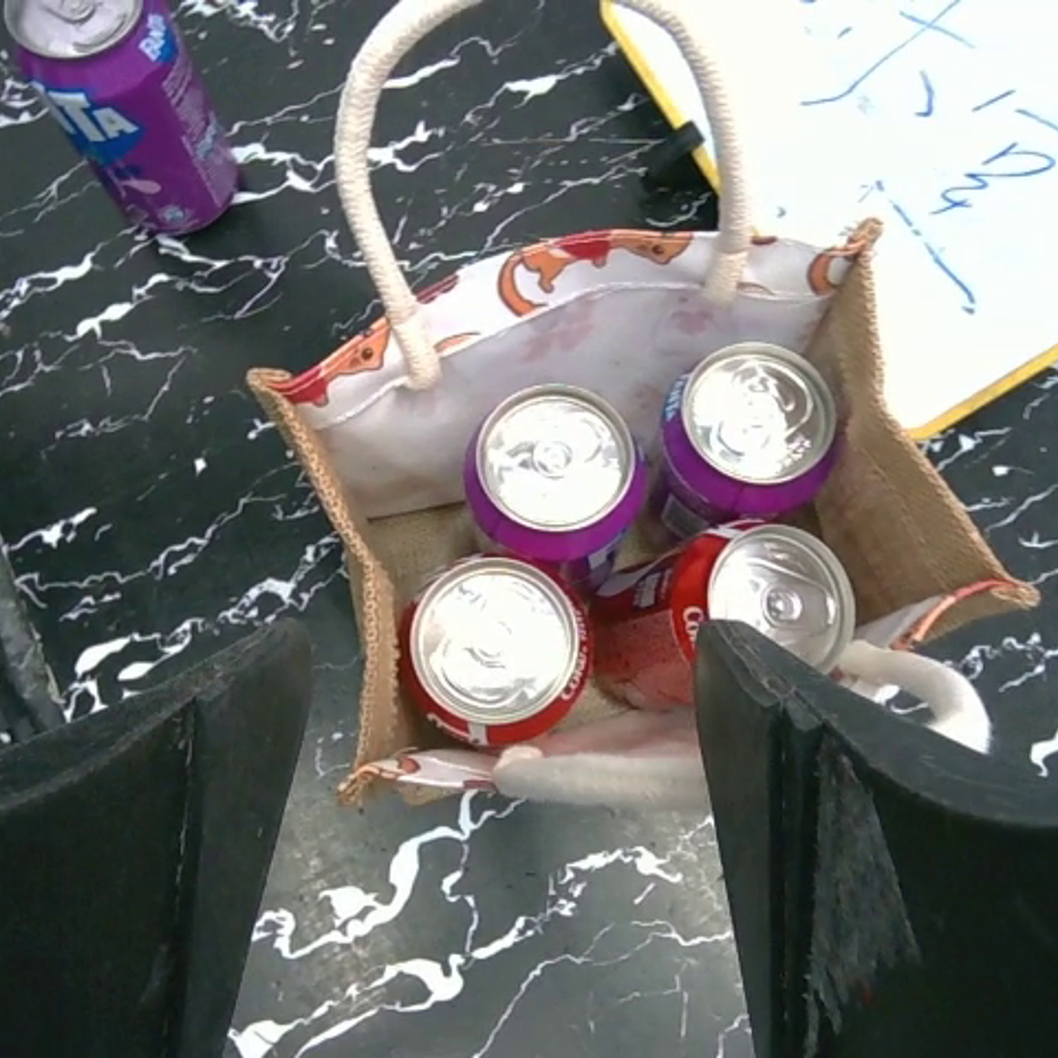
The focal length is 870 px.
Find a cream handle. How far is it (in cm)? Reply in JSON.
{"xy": [389, 54], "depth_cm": 21.5}
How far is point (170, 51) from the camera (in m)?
0.36
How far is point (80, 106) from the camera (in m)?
0.35
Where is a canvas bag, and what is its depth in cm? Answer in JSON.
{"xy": [609, 314], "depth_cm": 32.4}
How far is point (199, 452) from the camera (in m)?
0.42
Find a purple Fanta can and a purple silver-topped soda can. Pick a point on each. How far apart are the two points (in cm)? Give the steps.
Purple Fanta can: at (111, 67), depth ≈ 34.6 cm
Purple silver-topped soda can: at (556, 468), depth ≈ 29.8 cm
Gap across the image ≈ 24.4 cm
Depth gap = 34.6 - 29.8 = 4.8 cm
Straight-line distance = sqrt(gap across the image^2 + depth gap^2) = sqrt(24.4^2 + 4.8^2) = 24.9 cm
